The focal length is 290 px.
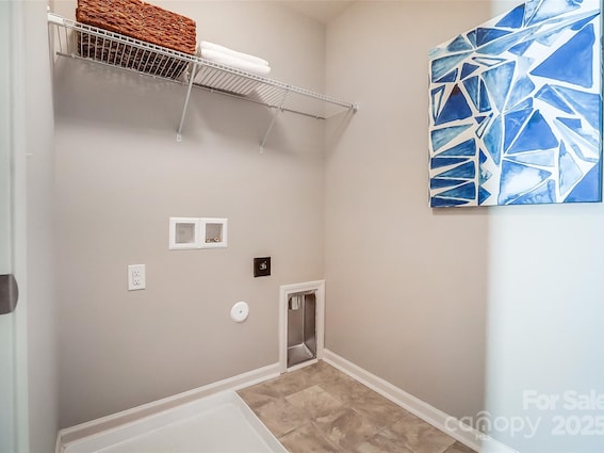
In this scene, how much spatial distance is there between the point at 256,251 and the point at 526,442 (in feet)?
5.10

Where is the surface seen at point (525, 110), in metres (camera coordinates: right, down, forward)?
(0.89, -0.46, 1.21)

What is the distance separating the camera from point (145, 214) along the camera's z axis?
148 centimetres

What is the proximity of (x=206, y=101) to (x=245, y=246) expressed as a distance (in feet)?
2.88

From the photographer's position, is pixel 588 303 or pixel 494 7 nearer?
pixel 588 303

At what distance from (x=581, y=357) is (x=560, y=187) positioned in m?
0.63

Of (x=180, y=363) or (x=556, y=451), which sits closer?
(x=556, y=451)

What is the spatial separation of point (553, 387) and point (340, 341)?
1170 millimetres

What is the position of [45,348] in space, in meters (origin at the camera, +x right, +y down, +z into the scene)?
(-0.84, 0.40, 0.93)

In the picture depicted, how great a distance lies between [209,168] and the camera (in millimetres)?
1678

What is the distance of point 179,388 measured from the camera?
1609mm

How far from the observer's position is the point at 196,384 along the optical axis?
1.67 metres

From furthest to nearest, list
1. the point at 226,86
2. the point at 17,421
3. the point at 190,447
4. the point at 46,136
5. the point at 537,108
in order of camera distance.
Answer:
the point at 226,86 > the point at 190,447 > the point at 537,108 > the point at 46,136 > the point at 17,421

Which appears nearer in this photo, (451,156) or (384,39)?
(451,156)

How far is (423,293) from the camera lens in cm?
160

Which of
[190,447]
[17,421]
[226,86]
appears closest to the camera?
[17,421]

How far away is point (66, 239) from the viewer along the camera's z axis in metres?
1.29

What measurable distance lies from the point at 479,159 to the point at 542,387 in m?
0.97

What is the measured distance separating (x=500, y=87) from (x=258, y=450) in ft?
6.42

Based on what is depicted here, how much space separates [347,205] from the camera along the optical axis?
6.66ft

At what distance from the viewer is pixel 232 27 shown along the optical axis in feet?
5.77

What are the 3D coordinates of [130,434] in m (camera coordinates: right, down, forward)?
(-0.86, 1.04, 1.43)

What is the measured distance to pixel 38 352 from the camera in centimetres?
80
